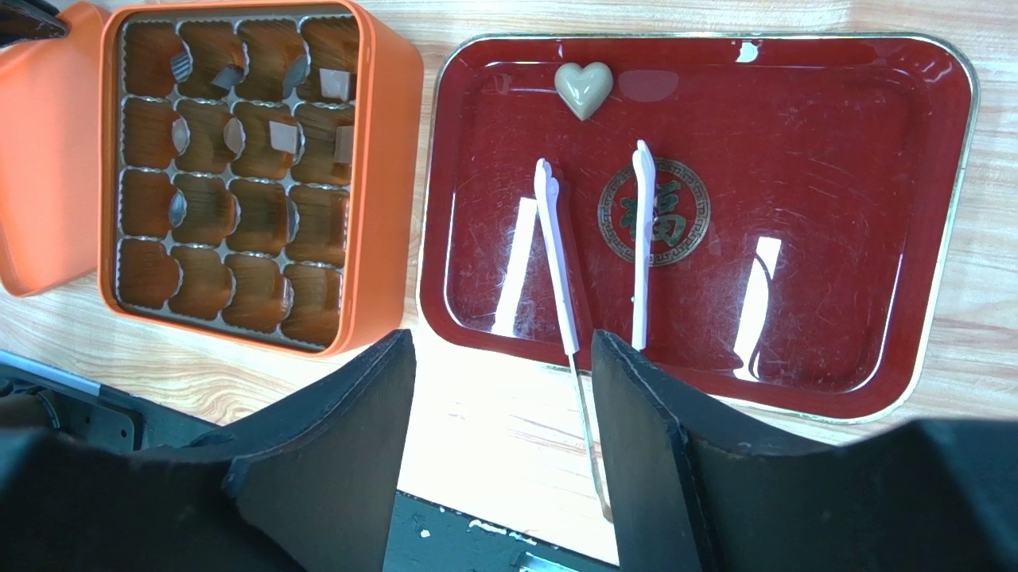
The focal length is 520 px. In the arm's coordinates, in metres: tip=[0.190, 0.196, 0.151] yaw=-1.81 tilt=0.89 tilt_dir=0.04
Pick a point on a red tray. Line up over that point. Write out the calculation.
Red tray: pixel (804, 129)
Going straight down, the gripper lands at: (584, 305)
Gap right in the image ≈ 0.104 m
Gap up in the image ≈ 0.084 m
Image right, in the arm's axes = (cos(yaw), sin(yaw)) = (cos(-1.81), sin(-1.81)) = (-0.237, -0.972)
Image up, in the arm's axes = (-sin(yaw), cos(yaw)) = (0.972, -0.237)
Move = gap right × image right + gap up × image up = 0.104 × (-0.237, -0.972) + 0.084 × (0.972, -0.237) = (0.057, -0.121) m
Target = tip + move = (0.190, 0.196) + (0.057, -0.121) = (0.247, 0.075) m
Distance to move = √(0.057² + (-0.121)²) = 0.134 m
Lined up already (within 0.02 m)? 0.134 ≥ 0.02, so no
